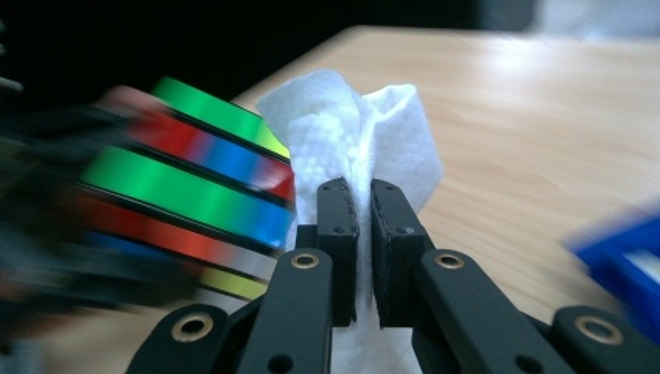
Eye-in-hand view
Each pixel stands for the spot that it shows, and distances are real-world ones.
The Euclidean distance from the spot at <520, 24> to the spot at <159, 262> measures 70 in.
The segment joining the spot at <344, 105> and the spot at <634, 64> has a length of 15 in.
From the look of it, the spot at <50, 176> is 6 in from the camera.
The z-distance from the camera to the spot at <344, 105> is 5 in.
Looking through the camera, the spot at <559, 282> is about 8 in away.
The distance between the lens and the spot at <520, 24> is 58 in.
The camera is separated from the spot at <159, 262> by 6 in.
The spot at <256, 31> is at a depth of 43 in.
